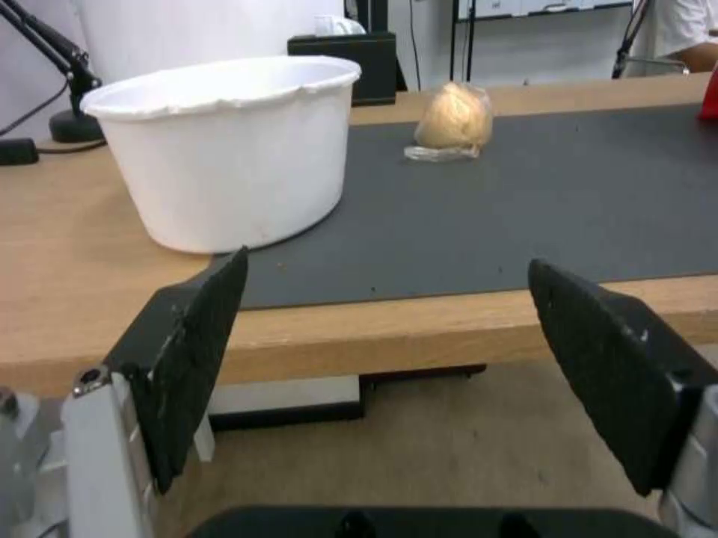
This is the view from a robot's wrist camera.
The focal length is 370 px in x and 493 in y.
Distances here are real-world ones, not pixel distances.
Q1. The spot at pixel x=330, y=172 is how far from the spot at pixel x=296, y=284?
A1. 8.7 cm

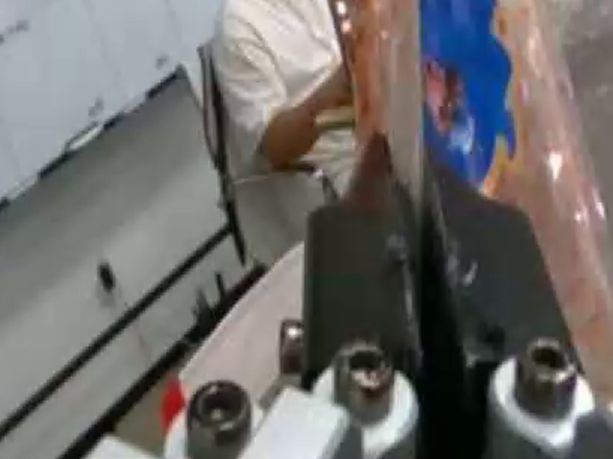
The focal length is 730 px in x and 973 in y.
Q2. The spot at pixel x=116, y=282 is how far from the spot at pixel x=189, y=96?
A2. 67.7 cm

